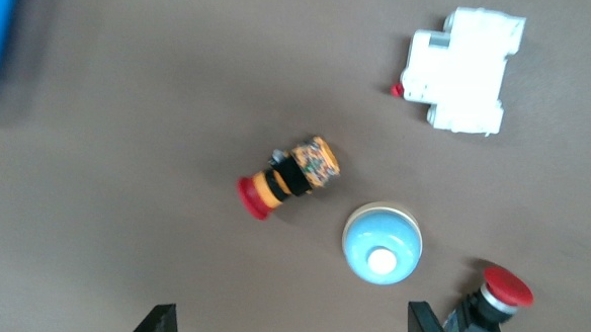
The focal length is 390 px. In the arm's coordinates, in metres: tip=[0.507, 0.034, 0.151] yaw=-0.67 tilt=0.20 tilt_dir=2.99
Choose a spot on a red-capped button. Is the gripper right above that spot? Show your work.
Red-capped button: pixel (505, 285)
Spot straight below the gripper: (337, 196)
Error right in the image ≈ 0.128 m
Error up in the image ≈ -0.057 m
Image right, in the arm's axes = (cos(yaw), sin(yaw)) = (cos(-0.67), sin(-0.67)) = (0.784, -0.621)
Image up, in the arm's axes = (-sin(yaw), cos(yaw)) = (0.621, 0.784)
Move = error right × image right + error up × image up = 0.128 × (0.784, -0.621) + (-0.057) × (0.621, 0.784) = (0.065, -0.124) m
Goal = tip + move = (0.507, 0.034) + (0.065, -0.124) = (0.572, -0.090) m
Length of the move = √(0.065² + (-0.124)²) = 0.140 m
Lined up (within 0.02 m)? 0.140 ≥ 0.02, so no
